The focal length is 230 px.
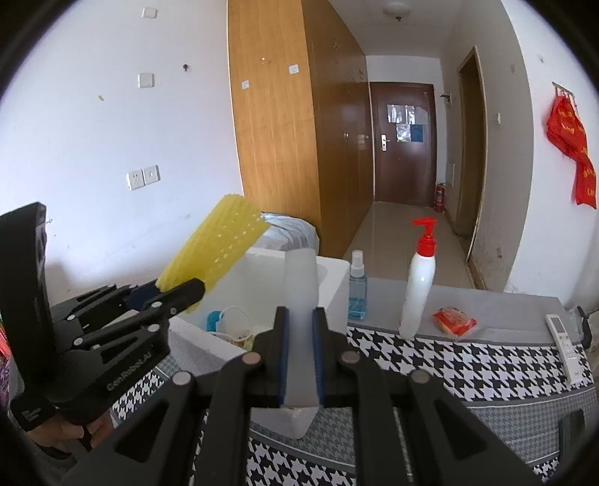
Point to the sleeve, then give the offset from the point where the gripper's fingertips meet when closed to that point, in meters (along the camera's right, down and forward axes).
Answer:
[217, 247], offset (-0.069, -0.042, 0.053)

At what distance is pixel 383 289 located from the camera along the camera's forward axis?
1.515 ft

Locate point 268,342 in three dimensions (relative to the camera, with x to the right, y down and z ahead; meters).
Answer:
(-0.013, 0.038, 0.093)

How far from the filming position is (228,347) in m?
0.16

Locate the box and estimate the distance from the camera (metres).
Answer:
(337, 284), 0.230 metres

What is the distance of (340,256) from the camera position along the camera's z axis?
6.709 ft

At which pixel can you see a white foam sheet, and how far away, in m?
(300, 295), 0.128 m

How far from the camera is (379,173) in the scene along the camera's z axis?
134.85 inches

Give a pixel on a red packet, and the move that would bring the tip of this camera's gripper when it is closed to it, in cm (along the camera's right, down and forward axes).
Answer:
(455, 321), offset (27.0, 8.0, 19.0)

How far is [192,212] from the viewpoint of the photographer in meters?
1.22

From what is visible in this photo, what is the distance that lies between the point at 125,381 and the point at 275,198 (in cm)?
152.8

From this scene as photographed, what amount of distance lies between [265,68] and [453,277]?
2.12 m

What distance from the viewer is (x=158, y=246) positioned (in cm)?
104.3

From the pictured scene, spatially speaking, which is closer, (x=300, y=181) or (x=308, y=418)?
(x=308, y=418)

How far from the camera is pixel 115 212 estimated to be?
783 mm

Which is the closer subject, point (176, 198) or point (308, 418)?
point (308, 418)

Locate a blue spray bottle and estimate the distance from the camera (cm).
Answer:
[358, 287], 37.4 cm

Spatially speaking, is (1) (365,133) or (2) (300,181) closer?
(2) (300,181)

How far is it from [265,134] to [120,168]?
91.5 cm

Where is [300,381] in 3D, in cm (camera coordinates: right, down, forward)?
(0.0, 6.5, 10.4)

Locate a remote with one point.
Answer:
(562,336)

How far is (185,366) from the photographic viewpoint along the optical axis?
8.76 inches

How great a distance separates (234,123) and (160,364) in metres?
1.54
